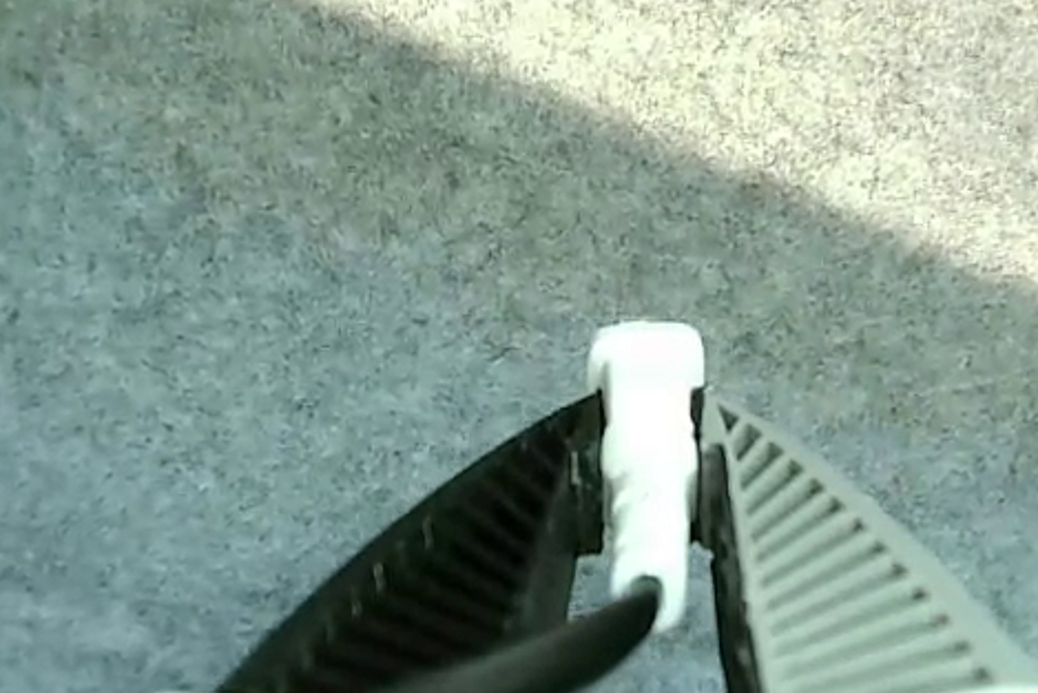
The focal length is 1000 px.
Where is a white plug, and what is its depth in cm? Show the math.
Location: (642, 472)
Endpoints: (603, 477), (696, 477)
Size in the image = 696 − 603 = 93 px
Physical size ≈ 1.1 cm
Depth = focal length × physical size / size in the image = 1000 × 1.1 / 93 = 11.8 cm
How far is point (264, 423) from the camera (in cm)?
18.6
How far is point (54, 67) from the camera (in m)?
0.18
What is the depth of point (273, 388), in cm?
18.6
